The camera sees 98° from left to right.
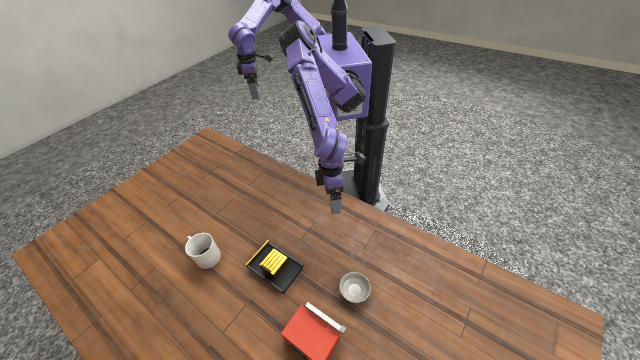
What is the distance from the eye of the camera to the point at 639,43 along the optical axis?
121.16 inches

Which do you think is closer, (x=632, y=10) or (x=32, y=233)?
(x=32, y=233)

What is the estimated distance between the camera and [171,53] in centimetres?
359.1

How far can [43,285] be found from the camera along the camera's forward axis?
92.0 centimetres

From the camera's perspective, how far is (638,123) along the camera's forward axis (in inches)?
97.88

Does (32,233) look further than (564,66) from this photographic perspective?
No

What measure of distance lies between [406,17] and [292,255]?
4.58 metres

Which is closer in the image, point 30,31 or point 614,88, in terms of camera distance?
point 30,31

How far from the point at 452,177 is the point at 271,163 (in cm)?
156.1

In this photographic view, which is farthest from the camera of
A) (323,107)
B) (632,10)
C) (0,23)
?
(632,10)

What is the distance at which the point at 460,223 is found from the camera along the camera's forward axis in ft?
6.20

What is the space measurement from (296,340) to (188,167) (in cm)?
91.4

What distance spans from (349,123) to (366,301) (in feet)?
7.00

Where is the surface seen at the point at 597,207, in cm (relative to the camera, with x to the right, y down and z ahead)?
(191.4, 19.0, 191.1)

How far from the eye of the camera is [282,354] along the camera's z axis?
743 millimetres

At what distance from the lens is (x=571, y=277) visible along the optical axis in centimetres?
159.9

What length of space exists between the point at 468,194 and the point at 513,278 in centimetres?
132.7

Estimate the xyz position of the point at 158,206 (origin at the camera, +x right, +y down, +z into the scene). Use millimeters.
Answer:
(-656, 108, 1125)

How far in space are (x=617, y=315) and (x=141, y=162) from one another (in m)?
3.47

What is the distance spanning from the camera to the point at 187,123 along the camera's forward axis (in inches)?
114.59

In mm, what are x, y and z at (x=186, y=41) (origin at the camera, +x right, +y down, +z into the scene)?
(-1778, -1844, 3688)

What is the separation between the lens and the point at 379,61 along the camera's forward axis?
110.2 cm

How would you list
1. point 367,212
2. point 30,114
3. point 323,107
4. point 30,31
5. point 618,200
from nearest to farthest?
point 323,107 → point 367,212 → point 618,200 → point 30,31 → point 30,114
